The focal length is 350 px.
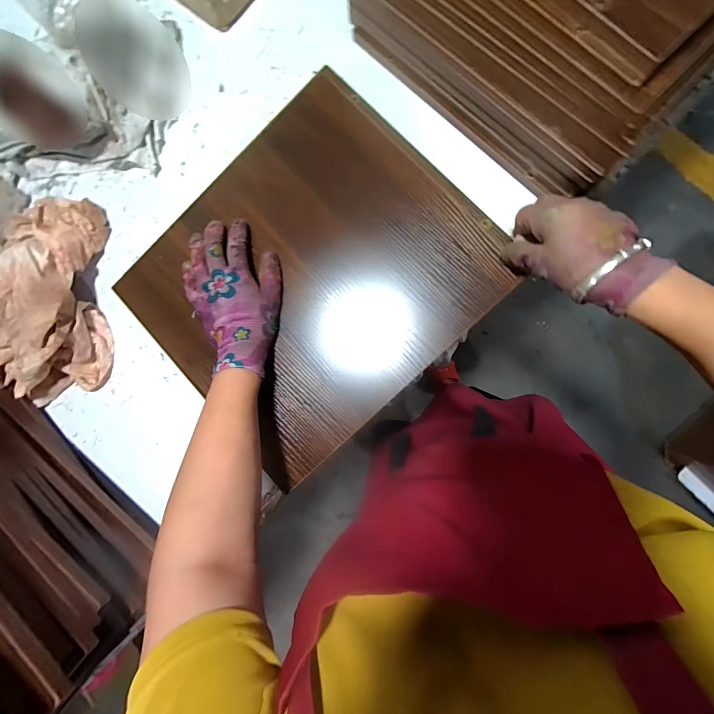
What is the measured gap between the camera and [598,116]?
30.6cm

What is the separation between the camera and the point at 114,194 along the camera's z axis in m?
0.489

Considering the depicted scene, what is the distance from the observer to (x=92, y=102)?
18.43 inches

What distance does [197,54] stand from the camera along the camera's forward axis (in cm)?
47.6

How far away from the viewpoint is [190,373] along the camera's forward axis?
0.439 m

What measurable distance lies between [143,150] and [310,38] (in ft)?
0.893

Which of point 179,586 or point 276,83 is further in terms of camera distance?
point 276,83

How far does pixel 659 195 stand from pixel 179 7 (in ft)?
5.597

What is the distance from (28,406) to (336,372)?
43.2cm

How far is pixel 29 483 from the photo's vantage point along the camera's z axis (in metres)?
0.386

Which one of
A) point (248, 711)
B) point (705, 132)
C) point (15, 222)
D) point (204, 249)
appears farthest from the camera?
point (705, 132)

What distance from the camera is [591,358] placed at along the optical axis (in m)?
1.259

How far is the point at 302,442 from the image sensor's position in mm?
416

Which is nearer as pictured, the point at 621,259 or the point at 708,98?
the point at 621,259

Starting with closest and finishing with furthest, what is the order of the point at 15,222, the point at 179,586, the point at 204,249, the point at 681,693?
the point at 681,693
the point at 179,586
the point at 204,249
the point at 15,222

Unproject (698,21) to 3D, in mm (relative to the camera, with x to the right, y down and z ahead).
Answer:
(248, -244, 253)

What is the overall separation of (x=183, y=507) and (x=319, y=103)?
0.468 meters

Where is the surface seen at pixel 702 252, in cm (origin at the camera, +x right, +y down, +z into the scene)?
(131.5, -39.7, 132.7)

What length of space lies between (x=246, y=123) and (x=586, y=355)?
1.301 meters

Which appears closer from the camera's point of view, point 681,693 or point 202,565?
point 681,693

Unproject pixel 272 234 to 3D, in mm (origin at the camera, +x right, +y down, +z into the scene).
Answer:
(-104, -151, 429)

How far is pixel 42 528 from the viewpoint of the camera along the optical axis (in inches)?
13.67

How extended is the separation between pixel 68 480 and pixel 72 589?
0.546 feet
